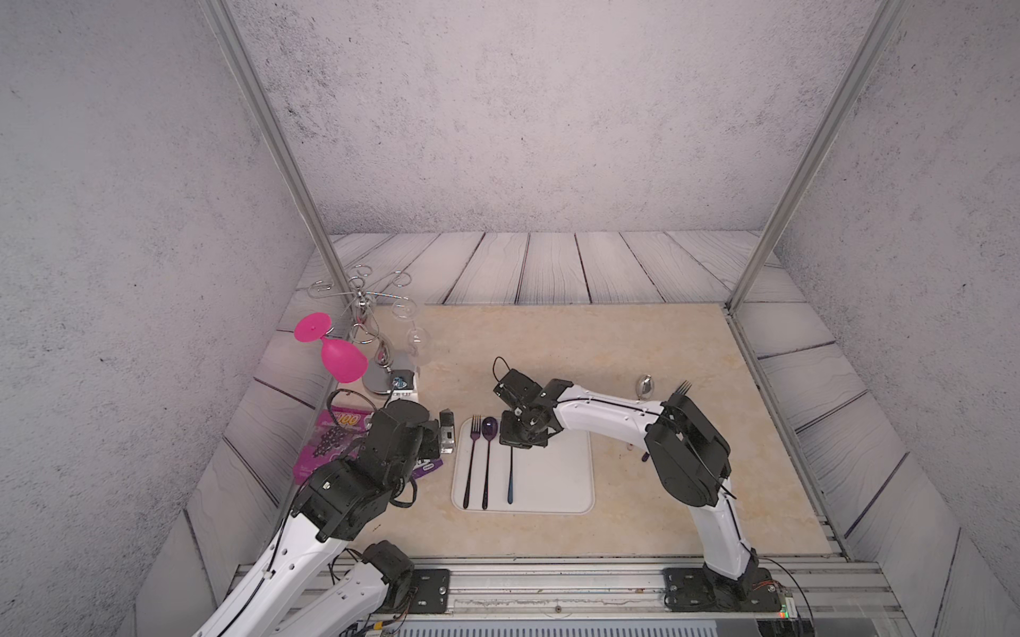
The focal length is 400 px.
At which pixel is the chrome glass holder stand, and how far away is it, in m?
(367, 306), 0.837 m
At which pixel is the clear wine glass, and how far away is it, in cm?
(421, 347), 95.7 cm
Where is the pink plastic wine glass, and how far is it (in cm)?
(344, 360), 87.8 cm
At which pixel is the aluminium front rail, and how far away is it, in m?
(817, 593), 0.756 m
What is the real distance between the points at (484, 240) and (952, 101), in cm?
91.5
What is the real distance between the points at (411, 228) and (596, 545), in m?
0.876
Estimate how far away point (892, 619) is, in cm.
72.1
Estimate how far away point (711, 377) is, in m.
1.067
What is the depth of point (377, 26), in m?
0.742
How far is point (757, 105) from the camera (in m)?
0.847
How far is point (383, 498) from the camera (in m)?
0.487
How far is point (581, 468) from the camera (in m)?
0.894
